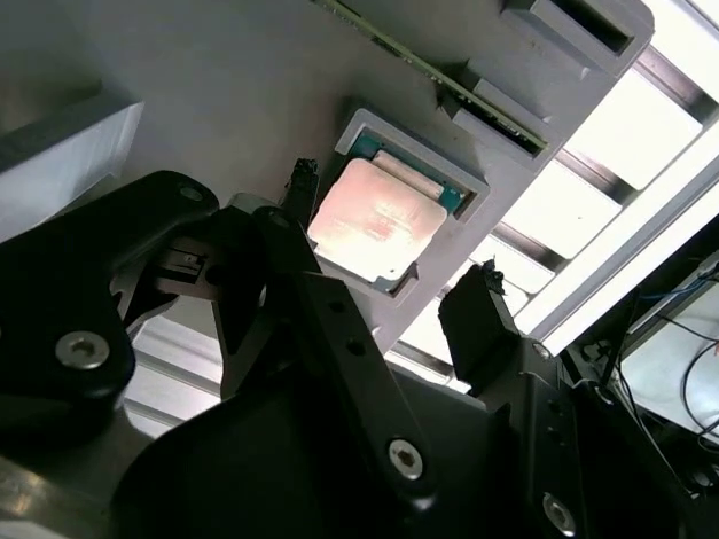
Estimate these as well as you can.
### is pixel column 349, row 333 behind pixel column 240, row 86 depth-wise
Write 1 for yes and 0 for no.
0

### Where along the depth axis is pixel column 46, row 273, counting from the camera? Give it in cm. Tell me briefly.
Estimated at 7 cm.

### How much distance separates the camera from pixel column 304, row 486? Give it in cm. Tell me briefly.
Depth: 6 cm.

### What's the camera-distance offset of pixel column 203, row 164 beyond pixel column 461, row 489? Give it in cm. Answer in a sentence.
My estimate is 11 cm.

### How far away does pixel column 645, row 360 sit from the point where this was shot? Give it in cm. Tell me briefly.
Roughly 121 cm from the viewpoint.

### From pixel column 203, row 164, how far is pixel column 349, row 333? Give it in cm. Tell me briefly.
Roughly 12 cm.

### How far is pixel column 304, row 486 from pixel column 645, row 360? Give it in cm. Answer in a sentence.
The distance is about 140 cm.

